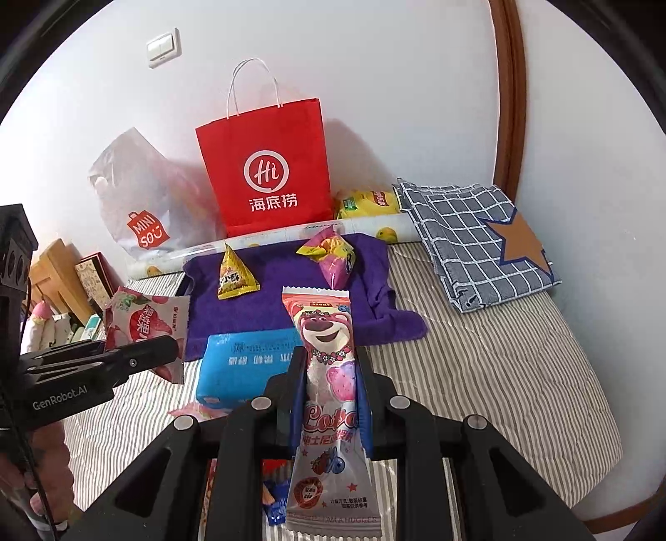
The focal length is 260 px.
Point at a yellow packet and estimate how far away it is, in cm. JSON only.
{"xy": [237, 280], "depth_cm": 39.6}
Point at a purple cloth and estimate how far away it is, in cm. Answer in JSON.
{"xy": [276, 265], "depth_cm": 45.6}
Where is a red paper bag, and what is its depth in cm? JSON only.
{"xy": [264, 158], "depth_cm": 40.2}
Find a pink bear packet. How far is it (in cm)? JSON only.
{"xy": [331, 498], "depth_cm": 6.5}
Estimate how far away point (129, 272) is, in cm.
46.4
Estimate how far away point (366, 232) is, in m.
0.456
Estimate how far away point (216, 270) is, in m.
0.456
